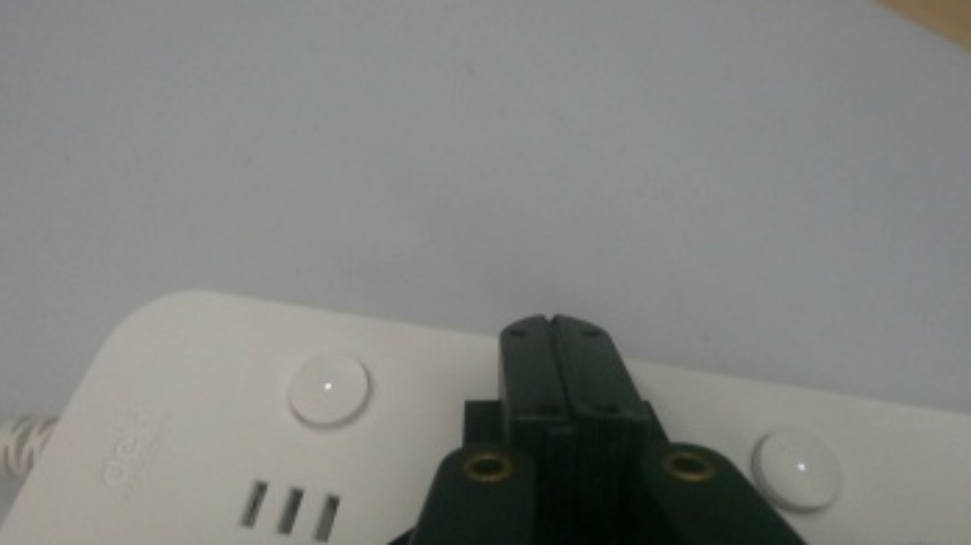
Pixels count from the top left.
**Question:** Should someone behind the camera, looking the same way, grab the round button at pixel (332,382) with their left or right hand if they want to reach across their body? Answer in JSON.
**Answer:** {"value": "right"}

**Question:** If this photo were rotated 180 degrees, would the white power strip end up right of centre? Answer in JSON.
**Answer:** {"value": "yes"}

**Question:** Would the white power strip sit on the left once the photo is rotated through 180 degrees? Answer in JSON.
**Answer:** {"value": "no"}

